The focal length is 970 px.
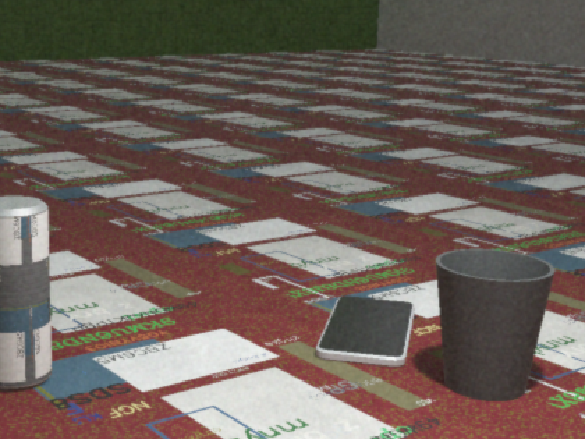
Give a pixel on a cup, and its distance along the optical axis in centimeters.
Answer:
(490, 319), 68.5 centimeters

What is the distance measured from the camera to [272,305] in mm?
895

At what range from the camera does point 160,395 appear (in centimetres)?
69.1

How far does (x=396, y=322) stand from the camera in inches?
33.05

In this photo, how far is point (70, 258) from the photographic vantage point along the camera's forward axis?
1.022 meters

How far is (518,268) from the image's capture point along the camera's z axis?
74.4cm

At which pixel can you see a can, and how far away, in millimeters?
[13,291], 665 millimeters

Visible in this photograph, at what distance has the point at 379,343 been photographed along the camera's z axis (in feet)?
2.587

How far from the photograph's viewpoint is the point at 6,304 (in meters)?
0.666
